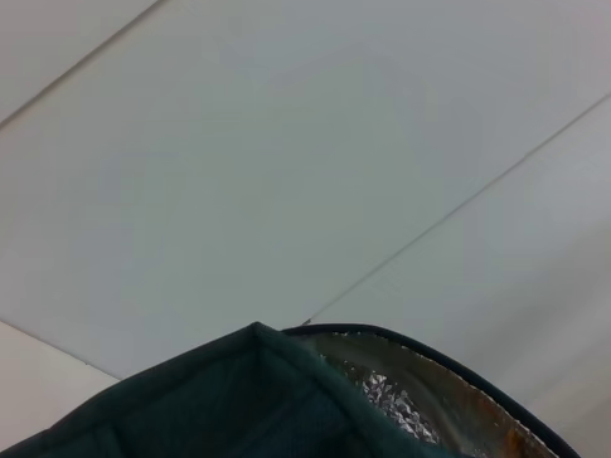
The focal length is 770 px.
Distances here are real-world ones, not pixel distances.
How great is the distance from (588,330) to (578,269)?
259mm

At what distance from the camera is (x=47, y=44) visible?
1.218ft

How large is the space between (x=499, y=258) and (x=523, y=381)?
0.470 metres

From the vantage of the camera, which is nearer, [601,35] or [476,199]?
[601,35]

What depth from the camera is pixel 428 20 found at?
50.3cm

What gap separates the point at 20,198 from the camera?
42.9cm

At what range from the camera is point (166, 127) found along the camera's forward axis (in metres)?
0.449

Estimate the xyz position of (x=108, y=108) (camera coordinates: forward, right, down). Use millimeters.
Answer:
(417, -107, -66)

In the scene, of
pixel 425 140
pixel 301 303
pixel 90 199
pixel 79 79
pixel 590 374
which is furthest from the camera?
pixel 590 374

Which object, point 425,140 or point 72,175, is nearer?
point 72,175

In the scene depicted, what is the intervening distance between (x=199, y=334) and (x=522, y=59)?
1.084ft

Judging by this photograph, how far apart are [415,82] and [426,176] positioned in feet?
0.379

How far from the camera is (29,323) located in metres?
0.509

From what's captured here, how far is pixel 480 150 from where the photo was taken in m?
0.653

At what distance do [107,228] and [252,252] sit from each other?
0.439 ft

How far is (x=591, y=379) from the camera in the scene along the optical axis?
146.8 cm

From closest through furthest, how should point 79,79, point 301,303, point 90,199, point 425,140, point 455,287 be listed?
1. point 79,79
2. point 90,199
3. point 425,140
4. point 301,303
5. point 455,287

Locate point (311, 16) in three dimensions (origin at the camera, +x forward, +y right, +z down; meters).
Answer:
(0.448, 0.003, -0.123)

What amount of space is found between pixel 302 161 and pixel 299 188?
0.086 feet

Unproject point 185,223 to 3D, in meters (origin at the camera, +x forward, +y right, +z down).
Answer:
(0.519, -0.081, -0.004)

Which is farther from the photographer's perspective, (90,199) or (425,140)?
(425,140)

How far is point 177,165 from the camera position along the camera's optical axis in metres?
0.475

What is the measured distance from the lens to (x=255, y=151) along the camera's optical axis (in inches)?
19.80
